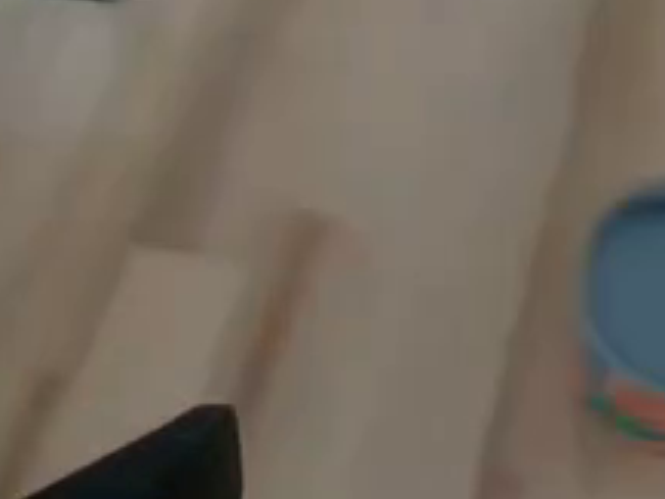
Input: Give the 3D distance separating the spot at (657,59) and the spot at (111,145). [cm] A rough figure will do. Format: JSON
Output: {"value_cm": 20}
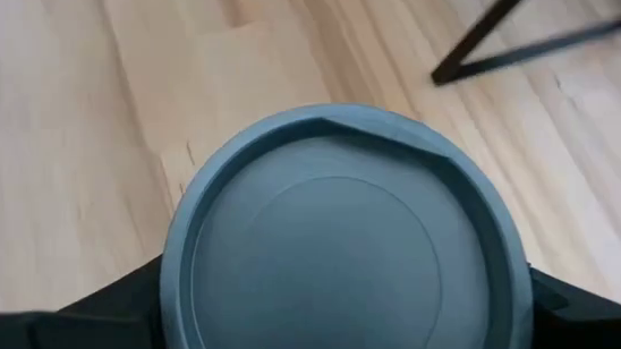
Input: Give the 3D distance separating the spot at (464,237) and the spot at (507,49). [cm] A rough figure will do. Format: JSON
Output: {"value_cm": 24}
